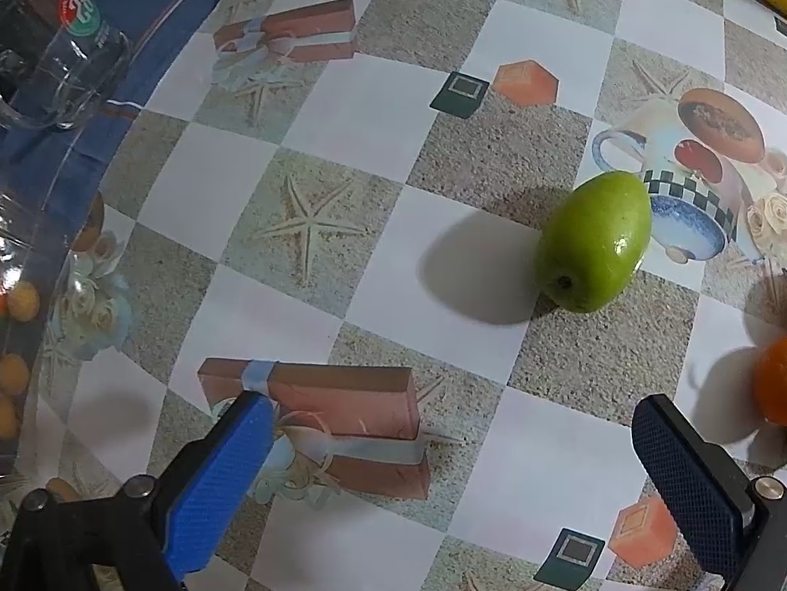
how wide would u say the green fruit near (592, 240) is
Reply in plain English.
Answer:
The physical width of the green fruit near (592, 240) comes out to 3.3 centimetres.
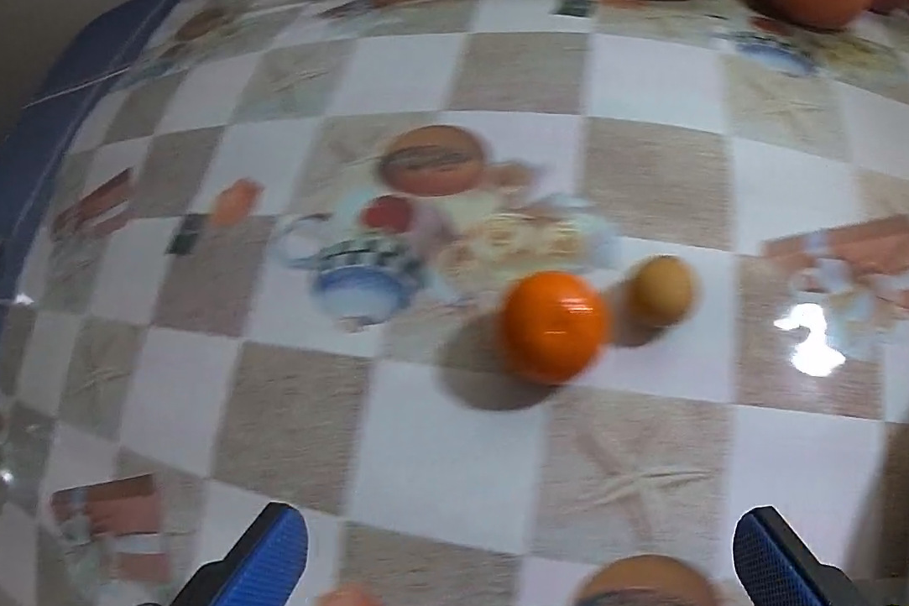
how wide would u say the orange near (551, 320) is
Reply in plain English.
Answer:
The physical width of the orange near (551, 320) comes out to 3.5 centimetres.
